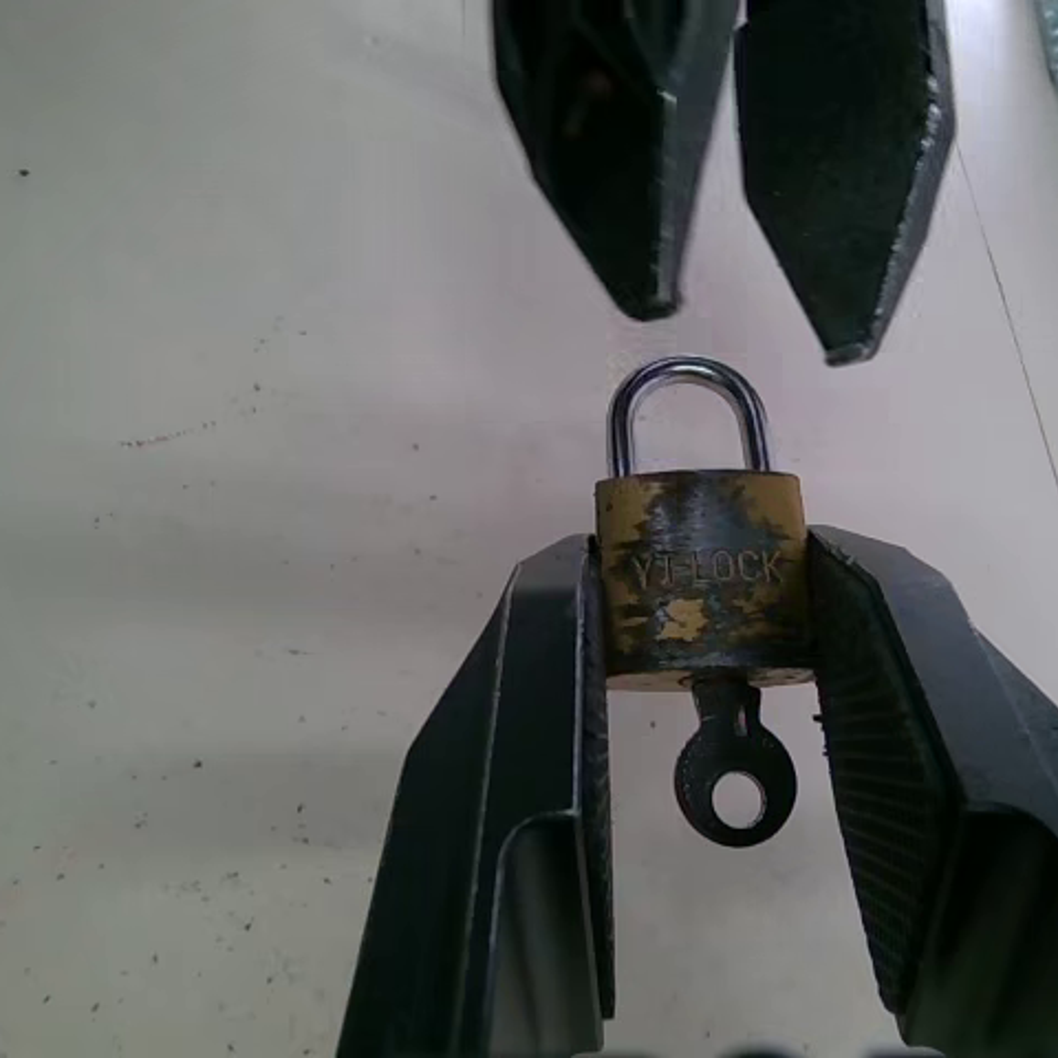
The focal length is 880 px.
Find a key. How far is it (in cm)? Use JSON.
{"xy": [732, 772], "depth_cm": 9.1}
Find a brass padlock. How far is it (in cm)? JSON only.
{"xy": [706, 578], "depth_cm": 9.2}
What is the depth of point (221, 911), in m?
0.116
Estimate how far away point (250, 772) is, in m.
0.125
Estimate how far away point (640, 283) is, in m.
0.089
